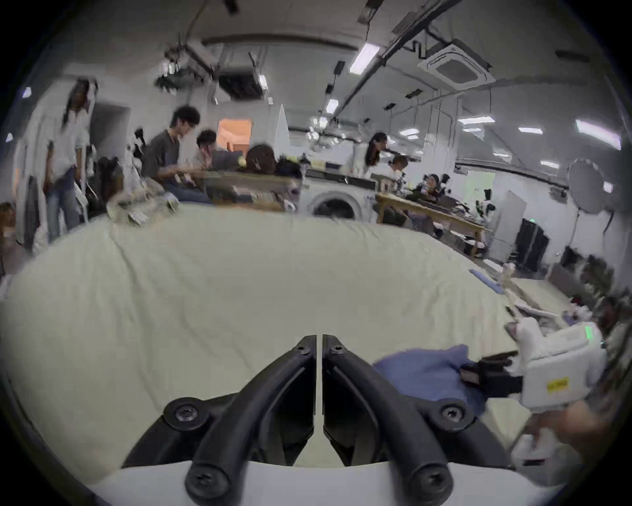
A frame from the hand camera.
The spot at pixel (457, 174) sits 510 centimetres from the camera.
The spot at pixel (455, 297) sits 43 centimetres from the camera.
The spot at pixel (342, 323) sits 30 centimetres from the camera.
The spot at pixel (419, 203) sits 162 centimetres from the camera.
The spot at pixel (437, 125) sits 454 centimetres from the camera.
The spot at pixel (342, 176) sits 130 centimetres from the camera.
